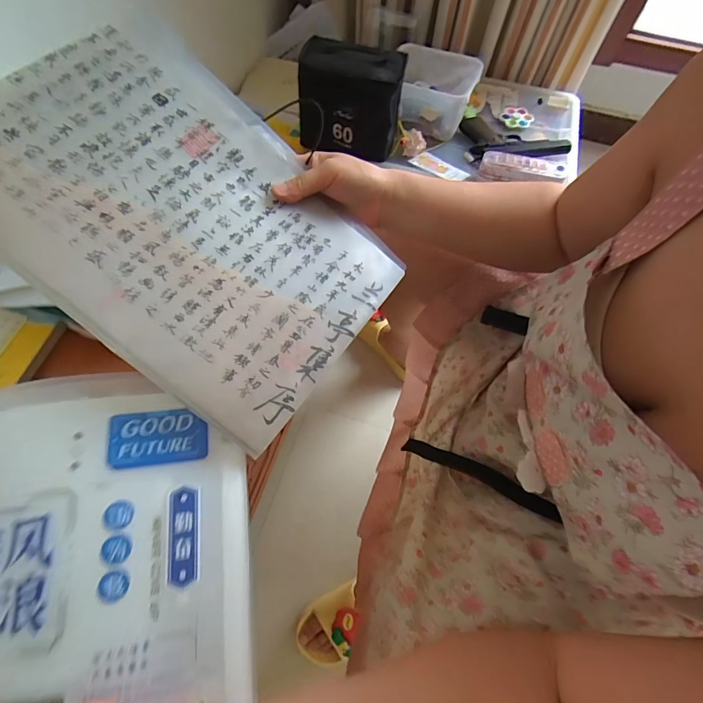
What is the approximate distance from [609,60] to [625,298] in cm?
128.5

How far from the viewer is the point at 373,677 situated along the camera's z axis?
254 mm

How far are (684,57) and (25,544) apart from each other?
1.719 m

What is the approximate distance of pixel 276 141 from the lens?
0.360m

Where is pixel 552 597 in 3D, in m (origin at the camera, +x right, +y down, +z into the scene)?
(0.170, 0.209, 0.322)

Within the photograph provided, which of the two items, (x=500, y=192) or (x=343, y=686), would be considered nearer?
(x=343, y=686)

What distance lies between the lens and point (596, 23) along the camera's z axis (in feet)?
2.891

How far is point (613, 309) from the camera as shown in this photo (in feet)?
0.863

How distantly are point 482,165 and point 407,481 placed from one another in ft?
2.159

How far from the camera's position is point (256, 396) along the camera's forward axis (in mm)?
302

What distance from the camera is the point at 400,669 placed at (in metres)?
0.258

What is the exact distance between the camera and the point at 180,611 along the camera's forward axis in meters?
0.257

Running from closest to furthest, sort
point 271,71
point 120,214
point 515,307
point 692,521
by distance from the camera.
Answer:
point 692,521 < point 120,214 < point 515,307 < point 271,71

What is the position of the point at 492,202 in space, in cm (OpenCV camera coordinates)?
(14.4, -15.3, 39.0)

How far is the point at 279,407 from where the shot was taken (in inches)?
12.00

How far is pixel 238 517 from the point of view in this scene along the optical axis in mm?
286

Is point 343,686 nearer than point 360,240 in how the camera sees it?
Yes

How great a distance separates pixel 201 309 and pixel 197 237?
0.064 m

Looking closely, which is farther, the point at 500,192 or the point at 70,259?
the point at 500,192

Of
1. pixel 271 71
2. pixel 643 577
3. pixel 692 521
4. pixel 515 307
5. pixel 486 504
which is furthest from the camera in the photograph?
pixel 271 71

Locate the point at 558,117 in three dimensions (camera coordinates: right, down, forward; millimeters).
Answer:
(496, -559, 910)

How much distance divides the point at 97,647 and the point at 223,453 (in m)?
0.137

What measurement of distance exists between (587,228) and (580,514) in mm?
232
